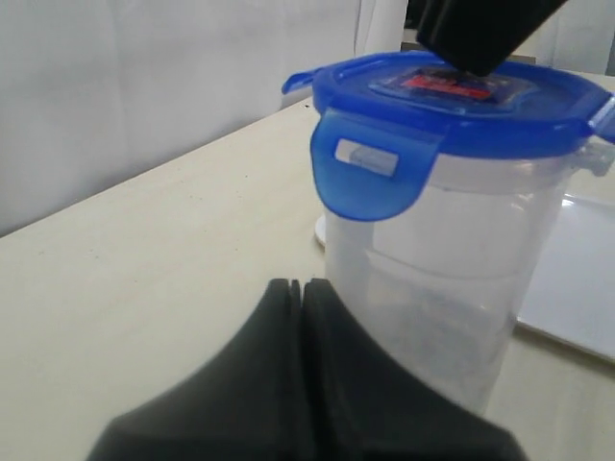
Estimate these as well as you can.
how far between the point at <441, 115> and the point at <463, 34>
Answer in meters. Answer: 0.053 m
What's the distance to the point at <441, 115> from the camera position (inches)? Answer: 4.4 in
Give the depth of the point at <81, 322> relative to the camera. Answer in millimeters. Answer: 298 mm
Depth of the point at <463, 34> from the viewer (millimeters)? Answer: 150 mm
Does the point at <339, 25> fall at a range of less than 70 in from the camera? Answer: yes
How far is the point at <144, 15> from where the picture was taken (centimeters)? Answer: 45.4 cm
